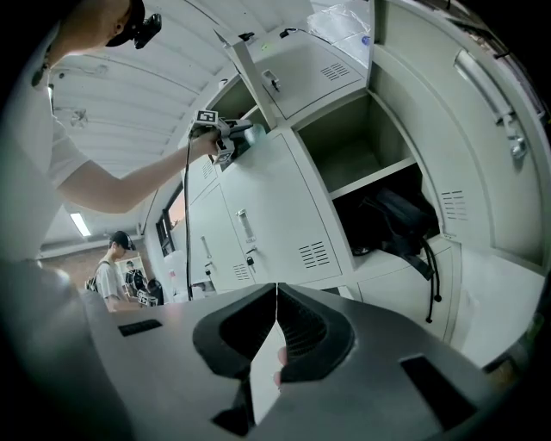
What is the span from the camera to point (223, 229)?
1.564ft

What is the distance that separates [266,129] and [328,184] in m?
0.42

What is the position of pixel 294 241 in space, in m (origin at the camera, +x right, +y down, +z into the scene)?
(0.049, 0.059, 0.343)

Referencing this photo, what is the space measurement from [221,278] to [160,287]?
1.97m

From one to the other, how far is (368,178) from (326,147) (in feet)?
1.17

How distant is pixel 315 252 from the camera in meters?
0.32

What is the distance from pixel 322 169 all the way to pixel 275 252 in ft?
1.70

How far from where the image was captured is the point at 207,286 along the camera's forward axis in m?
2.49

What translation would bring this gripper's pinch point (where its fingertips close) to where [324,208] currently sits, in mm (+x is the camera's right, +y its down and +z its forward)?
(123, -79, 193)

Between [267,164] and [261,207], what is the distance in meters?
0.12

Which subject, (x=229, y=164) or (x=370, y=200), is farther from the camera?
(x=229, y=164)

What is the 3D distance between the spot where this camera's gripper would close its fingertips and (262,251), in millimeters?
294

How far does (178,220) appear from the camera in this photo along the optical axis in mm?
2296

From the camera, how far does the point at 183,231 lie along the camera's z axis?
7.017ft

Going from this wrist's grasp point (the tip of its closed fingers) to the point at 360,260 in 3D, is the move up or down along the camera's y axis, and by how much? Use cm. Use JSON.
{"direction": "down", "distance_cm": 6.1}

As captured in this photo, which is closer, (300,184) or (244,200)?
(300,184)

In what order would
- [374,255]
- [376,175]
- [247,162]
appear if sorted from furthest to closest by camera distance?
[247,162], [374,255], [376,175]

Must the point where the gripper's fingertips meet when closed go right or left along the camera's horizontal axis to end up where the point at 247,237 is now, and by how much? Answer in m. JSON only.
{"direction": "left", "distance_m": 0.084}

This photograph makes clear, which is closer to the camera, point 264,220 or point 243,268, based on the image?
point 264,220

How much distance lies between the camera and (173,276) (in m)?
1.18

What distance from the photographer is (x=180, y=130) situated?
1295 mm

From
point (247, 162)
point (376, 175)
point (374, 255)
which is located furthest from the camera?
point (247, 162)

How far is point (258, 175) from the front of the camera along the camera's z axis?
376mm

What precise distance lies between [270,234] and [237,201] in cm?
16.4

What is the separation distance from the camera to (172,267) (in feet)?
3.90

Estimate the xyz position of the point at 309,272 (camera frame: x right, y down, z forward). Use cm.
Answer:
(9.1, 14.2, 33.1)

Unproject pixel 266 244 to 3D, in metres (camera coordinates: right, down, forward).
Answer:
(-0.027, 0.073, 0.385)
